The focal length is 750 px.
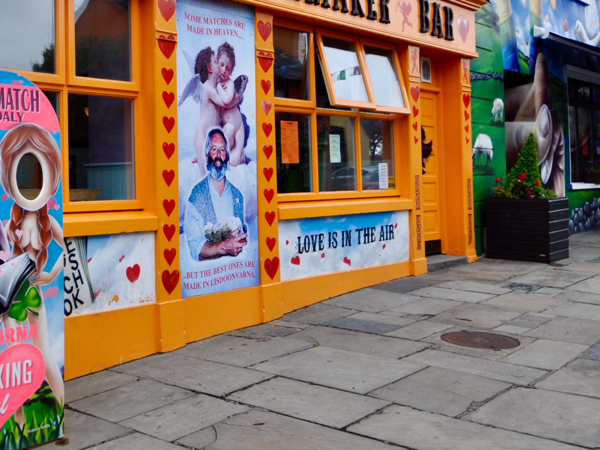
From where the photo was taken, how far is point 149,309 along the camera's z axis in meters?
6.13

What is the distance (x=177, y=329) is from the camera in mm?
6348

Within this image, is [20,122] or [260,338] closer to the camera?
[20,122]

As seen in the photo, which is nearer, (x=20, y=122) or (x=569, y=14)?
(x=20, y=122)

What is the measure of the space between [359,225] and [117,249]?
3.62 m

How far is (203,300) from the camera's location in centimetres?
665

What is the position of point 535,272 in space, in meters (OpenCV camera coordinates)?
(3.07, 0.61, 10.10)

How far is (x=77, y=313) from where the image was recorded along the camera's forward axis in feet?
18.2

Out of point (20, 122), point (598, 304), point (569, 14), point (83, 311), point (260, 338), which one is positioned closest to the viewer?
point (20, 122)

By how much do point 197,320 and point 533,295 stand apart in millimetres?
3996

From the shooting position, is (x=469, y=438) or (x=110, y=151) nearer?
(x=469, y=438)

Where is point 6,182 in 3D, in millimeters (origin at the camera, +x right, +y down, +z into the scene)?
(-1587, -229, 3954)

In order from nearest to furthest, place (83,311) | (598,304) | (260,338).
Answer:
(83,311)
(260,338)
(598,304)

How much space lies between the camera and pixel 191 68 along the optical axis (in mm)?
6520

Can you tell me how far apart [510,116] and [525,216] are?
2.41 metres

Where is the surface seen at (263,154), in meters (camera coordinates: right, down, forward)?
(-0.36, -0.69, 7.35)

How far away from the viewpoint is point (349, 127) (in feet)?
29.1

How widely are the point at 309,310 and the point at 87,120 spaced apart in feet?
10.4

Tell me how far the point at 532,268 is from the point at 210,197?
215 inches

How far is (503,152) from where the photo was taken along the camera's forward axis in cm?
1193

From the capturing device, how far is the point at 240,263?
710 centimetres

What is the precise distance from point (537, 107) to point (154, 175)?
8690 millimetres

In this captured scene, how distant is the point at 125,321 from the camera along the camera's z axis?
592 cm
